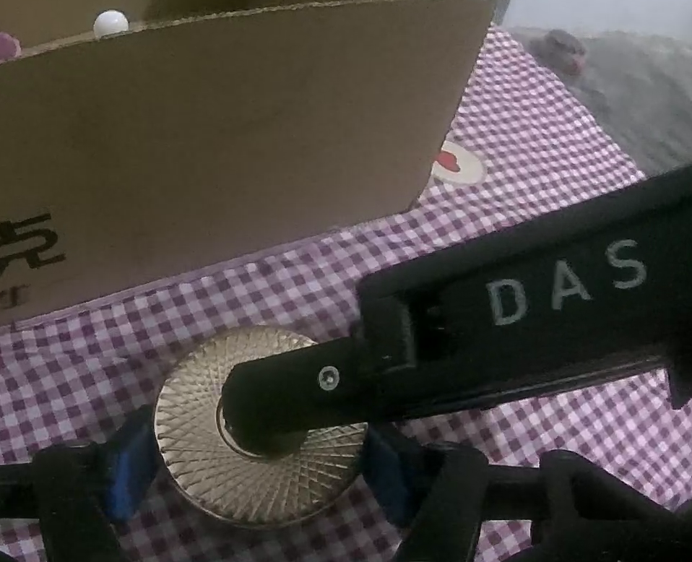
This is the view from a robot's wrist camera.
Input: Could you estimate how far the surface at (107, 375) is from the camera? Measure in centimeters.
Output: 16.7
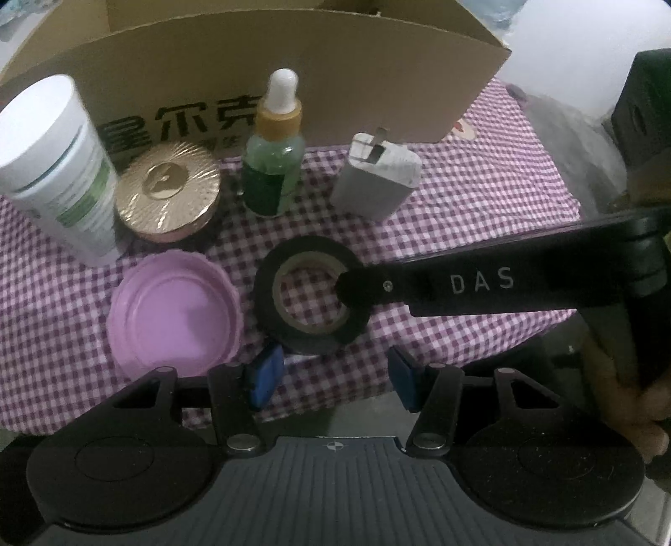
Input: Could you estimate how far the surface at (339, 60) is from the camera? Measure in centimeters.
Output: 13.8
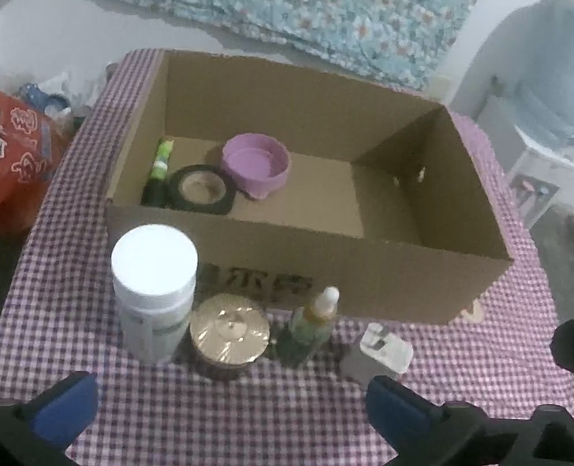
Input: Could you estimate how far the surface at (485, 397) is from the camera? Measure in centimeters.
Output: 34.8
